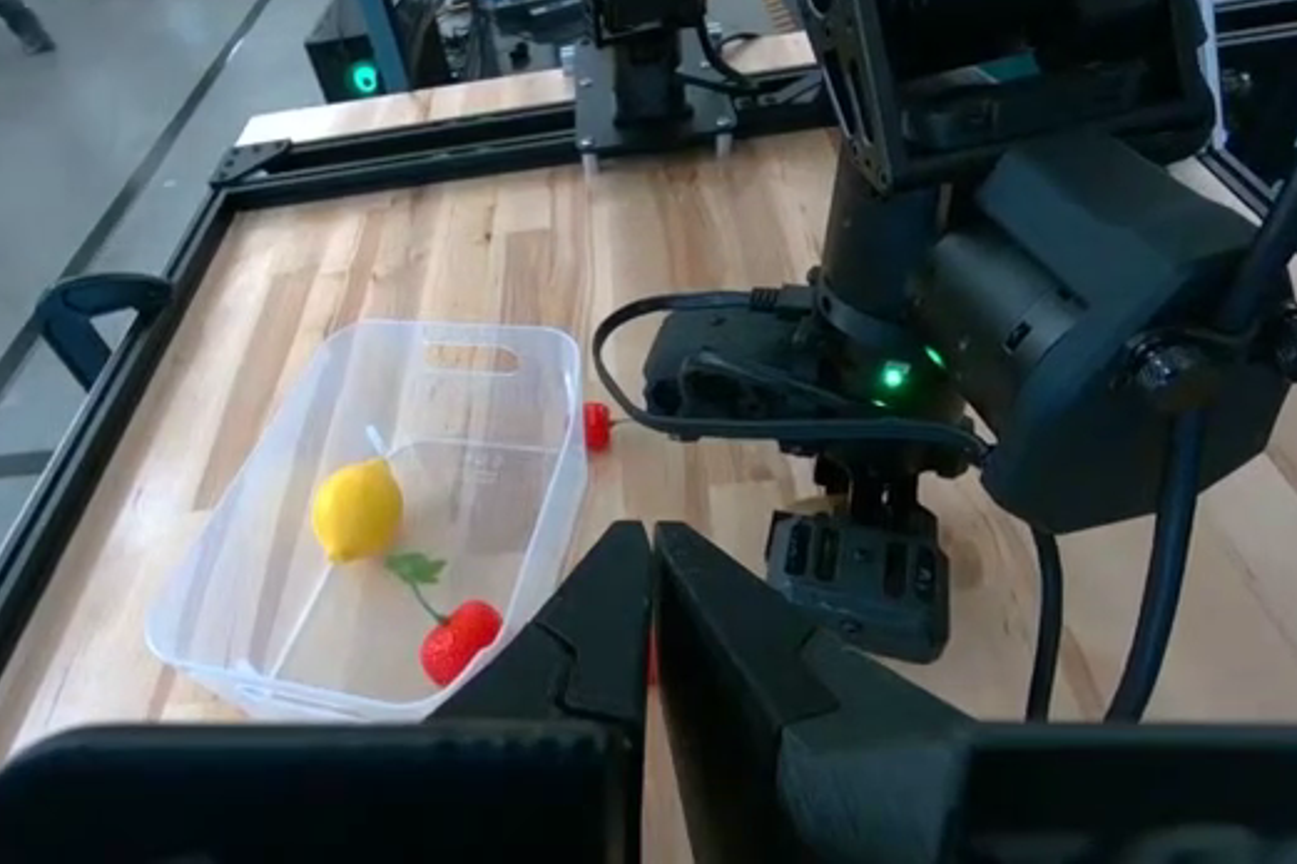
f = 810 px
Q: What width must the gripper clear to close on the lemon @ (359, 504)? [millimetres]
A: Edge to edge, the lemon @ (359, 504) spans 47mm.
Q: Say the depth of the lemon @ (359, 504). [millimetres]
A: From where the picture was taken, the lemon @ (359, 504) is about 418mm away.
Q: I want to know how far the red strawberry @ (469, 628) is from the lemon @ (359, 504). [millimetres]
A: The Euclidean distance from the red strawberry @ (469, 628) to the lemon @ (359, 504) measures 92mm.
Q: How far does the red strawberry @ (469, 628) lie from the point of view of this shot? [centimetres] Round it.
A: The range from the camera to the red strawberry @ (469, 628) is 38cm.
